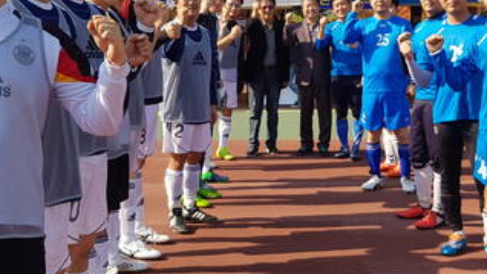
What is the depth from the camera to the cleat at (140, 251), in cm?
473.4
